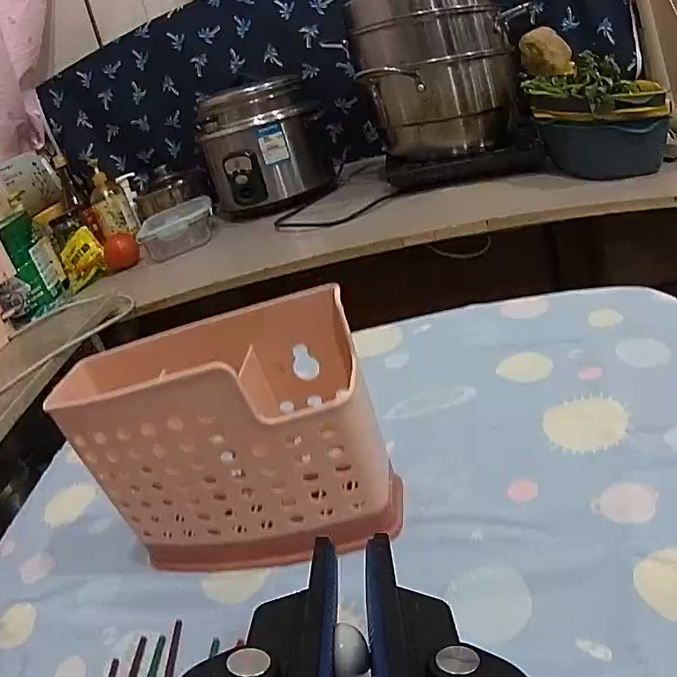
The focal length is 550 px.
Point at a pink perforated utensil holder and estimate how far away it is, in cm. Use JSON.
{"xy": [233, 442], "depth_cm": 28.9}
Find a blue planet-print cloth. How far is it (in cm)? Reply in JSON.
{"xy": [616, 518], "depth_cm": 29.0}
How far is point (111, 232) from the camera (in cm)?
109.4
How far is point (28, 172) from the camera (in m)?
1.092
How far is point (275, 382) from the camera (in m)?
0.335
